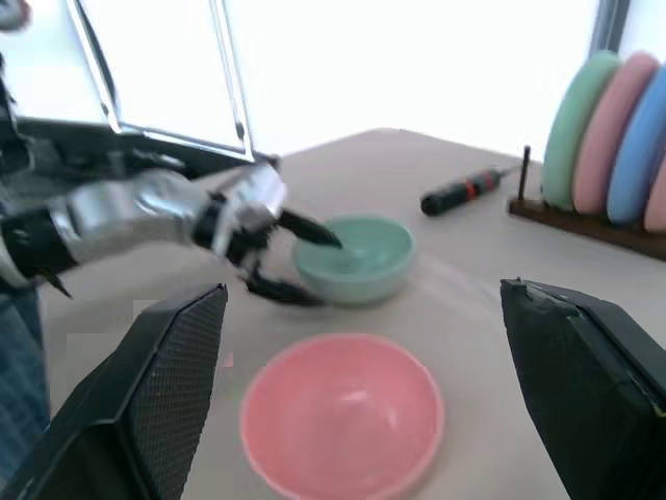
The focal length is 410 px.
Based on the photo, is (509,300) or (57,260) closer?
(509,300)

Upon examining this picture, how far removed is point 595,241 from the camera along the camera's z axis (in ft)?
1.645

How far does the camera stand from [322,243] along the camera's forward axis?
44.7 centimetres

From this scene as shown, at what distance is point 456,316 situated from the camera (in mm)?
405

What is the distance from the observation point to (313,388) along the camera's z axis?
323 mm

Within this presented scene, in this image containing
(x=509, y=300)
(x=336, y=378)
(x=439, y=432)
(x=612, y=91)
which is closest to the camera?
(x=509, y=300)

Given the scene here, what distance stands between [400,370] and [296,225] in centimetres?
18.7

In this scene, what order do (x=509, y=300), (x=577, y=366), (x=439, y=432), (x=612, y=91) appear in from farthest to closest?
(x=612, y=91) → (x=439, y=432) → (x=509, y=300) → (x=577, y=366)

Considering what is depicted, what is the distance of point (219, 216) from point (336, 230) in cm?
15.4

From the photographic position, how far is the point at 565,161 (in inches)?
18.24

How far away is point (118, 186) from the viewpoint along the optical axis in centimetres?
37.5

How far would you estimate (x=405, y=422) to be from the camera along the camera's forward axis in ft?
0.996

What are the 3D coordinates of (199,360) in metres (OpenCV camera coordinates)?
(-0.026, 0.022, 0.082)

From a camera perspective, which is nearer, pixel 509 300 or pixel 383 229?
pixel 509 300

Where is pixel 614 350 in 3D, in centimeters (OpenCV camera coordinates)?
(4.6, 1.6, 6.5)

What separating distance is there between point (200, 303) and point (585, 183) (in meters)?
0.502

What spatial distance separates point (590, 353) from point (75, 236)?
390 mm

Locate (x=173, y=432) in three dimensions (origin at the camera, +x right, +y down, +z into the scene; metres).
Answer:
(-0.026, 0.031, 0.069)

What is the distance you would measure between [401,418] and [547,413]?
0.818ft

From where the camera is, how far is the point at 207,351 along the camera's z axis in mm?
86

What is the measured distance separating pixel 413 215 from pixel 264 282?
0.936 feet

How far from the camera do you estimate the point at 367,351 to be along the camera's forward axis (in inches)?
13.13

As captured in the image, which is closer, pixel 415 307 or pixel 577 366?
pixel 577 366
